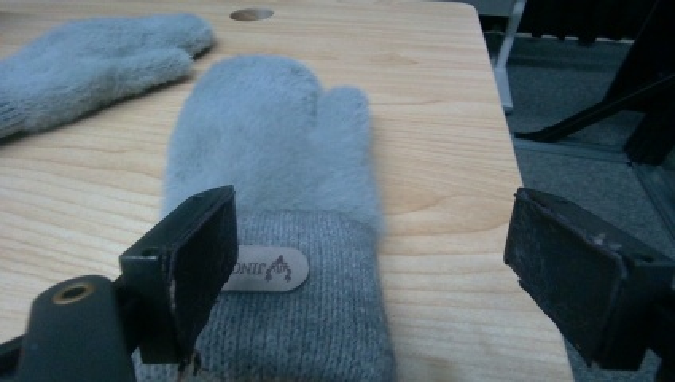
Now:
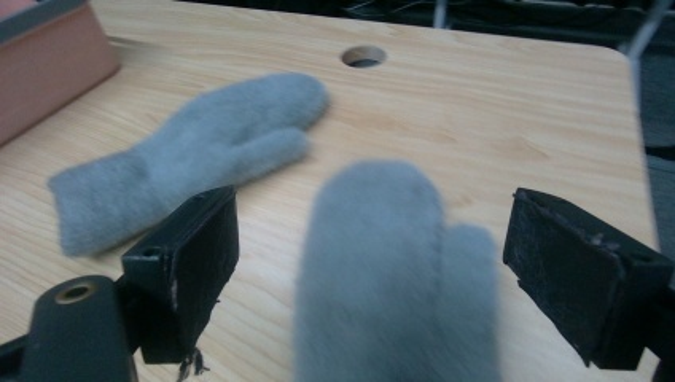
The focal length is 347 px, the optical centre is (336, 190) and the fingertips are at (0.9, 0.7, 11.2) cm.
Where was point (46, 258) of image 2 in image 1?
out of view
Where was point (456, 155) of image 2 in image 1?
[337, 67]
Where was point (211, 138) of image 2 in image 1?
[79, 52]
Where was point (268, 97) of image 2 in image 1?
[147, 26]
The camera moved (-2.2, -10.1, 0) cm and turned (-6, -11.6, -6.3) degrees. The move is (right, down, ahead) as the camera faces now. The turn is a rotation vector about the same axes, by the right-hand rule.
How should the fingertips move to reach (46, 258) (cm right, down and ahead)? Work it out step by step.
Same point in image 1: out of view, so can't triangulate
Estimated depth ≈ 23.7 cm
Right of the camera ≈ -20.0 cm
Down from the camera ≈ 4.7 cm
From the fingertips = (right, down, depth) - fingertips = (-20.0, 4.7, 23.7) - (0.9, 0.7, 11.2) = (-20.9, 4.0, 12.5) cm
Between the fingers? no
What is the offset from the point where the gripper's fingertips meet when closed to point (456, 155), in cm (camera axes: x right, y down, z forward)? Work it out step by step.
Same point in image 1: (337, 67)
Lens distortion: small
With the camera's turn undone = (337, 67) rotated by (6, 11.6, 6.3) degrees = (427, 25)
Shift in y = 25 - 155 = -130 px
Pixels from centre = 25 - 190 = -165 px
Depth = (focal length × move down - pixels from centre × move ahead) / shift = (347 × (-10.1) - (-165) × 0) / (-130) = (-3504.7 - 0) / (-130) = -3504.7 / (-130) = 27.0 cm
Right of the camera = (x - centre x) × depth / focal length = (456 - 336) × 27.0 / 347 = 9.3 cm
Down from the camera = (y - centre y) × depth / focal length = (155 - 190) × 27.0 / 347 = -2.7 cm
From the fingertips = (right, down, depth) - fingertips = (9.3, -2.7, 27.0) - (0.9, 0.7, 11.2) = (8.4, -3.4, 15.8) cm
Between the fingers? no
